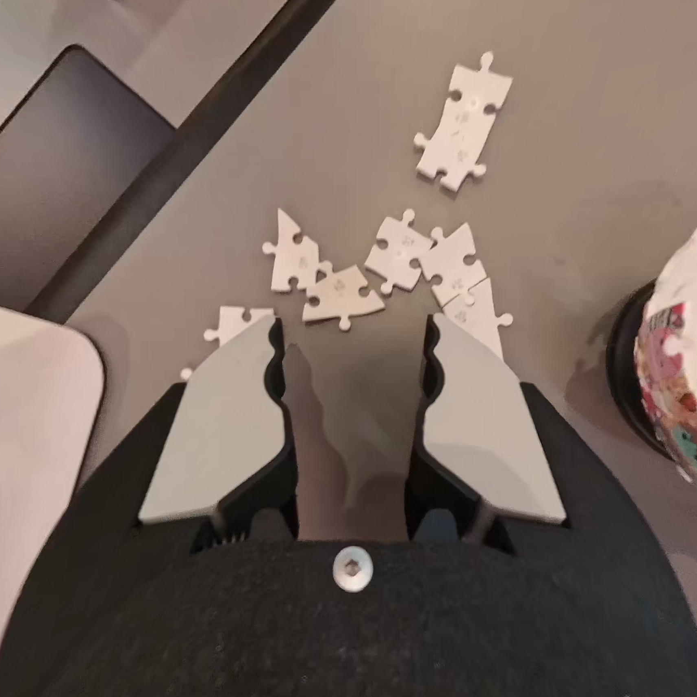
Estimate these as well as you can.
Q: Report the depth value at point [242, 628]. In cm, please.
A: 4.4 centimetres
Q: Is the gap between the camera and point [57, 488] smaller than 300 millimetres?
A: Yes
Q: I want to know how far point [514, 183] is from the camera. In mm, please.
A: 154 millimetres
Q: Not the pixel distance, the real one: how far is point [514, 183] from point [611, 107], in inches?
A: 2.2 inches
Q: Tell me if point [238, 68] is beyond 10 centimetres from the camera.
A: Yes
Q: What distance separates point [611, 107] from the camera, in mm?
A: 148 millimetres
